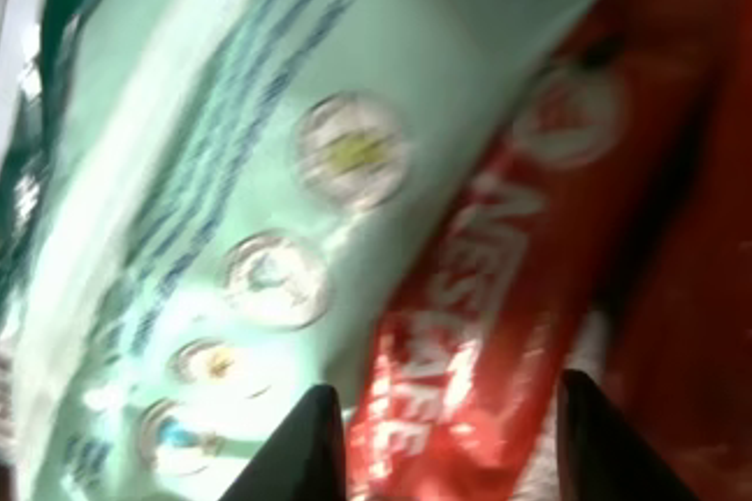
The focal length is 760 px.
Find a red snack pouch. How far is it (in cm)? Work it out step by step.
Pixel: (514, 321)
Edge pixels: (432, 242), (588, 306)
Size in pixels = √((588 − 432)² + (306 − 242)²) = 169 px
Real size ≈ 2.1 cm
Distance from the camera = focal length × real size / size in pixels = 760 × 2.1 / 169 = 9.4 cm
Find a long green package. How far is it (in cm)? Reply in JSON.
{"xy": [328, 19], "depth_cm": 8.5}
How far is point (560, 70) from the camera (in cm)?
9.0
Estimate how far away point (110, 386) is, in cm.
9.9
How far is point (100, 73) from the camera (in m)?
0.089
